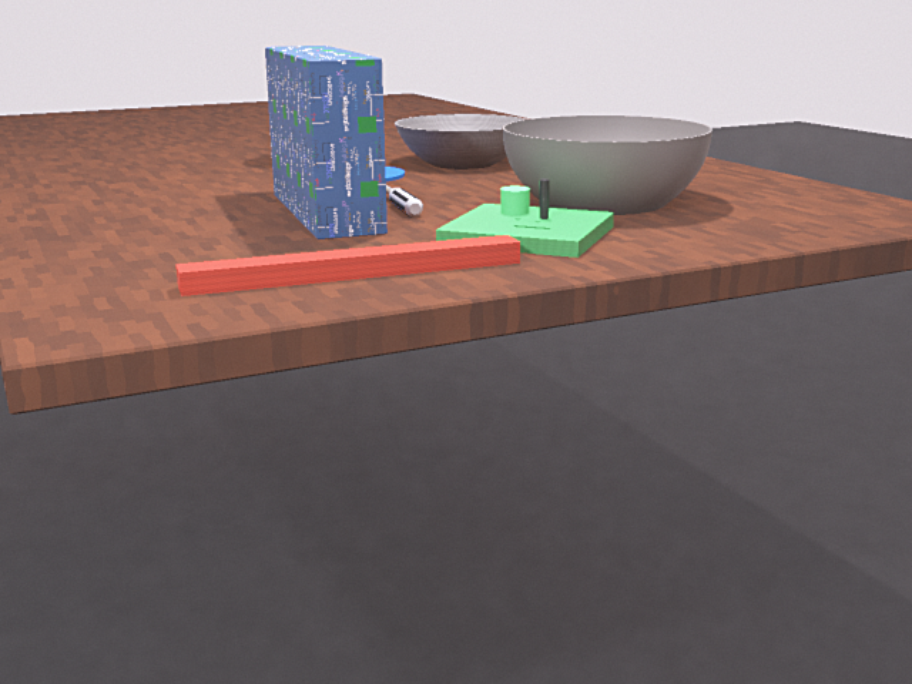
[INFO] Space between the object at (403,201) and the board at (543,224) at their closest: 55 millimeters
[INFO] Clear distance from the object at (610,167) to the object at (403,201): 96 millimeters
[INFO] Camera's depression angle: 19°
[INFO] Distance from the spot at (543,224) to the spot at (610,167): 95 millimeters
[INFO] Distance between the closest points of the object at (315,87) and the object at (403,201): 32 millimeters
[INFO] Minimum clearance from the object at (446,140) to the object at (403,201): 117 millimeters
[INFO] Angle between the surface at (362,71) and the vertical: 0°
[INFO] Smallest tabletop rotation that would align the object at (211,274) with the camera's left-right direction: 19°
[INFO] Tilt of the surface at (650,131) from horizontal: 81°
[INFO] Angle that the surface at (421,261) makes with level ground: 90°
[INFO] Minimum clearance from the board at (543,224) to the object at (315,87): 56 millimeters
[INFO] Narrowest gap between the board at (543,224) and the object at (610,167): 24 millimeters
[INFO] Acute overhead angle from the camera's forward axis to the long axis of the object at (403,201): 18°
